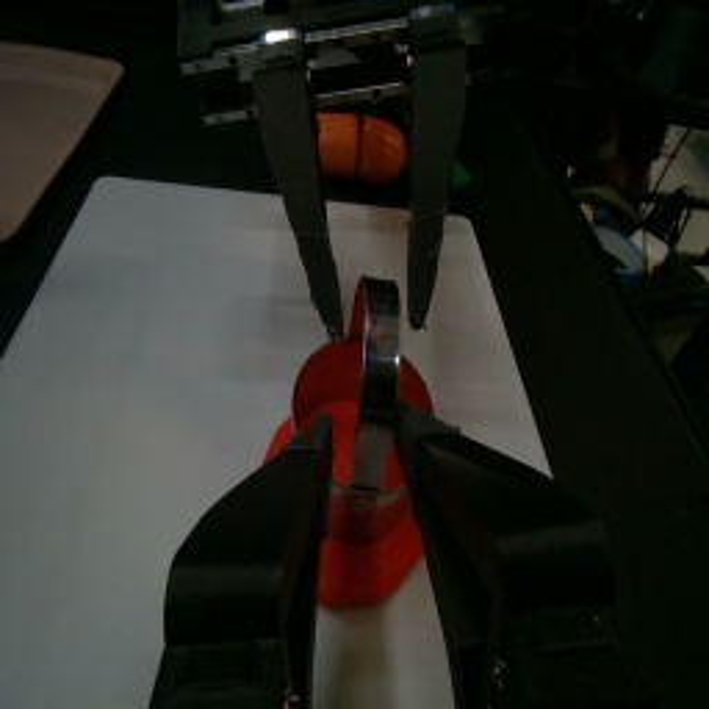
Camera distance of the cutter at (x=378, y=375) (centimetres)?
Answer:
about 12.9 cm
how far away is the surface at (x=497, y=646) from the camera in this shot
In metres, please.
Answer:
about 0.075 m
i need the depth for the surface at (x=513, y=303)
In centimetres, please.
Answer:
about 29.4 cm
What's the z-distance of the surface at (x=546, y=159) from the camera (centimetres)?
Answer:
about 42.5 cm
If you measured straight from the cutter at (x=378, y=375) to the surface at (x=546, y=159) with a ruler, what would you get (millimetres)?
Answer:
about 378 mm
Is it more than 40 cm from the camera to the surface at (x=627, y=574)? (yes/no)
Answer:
no
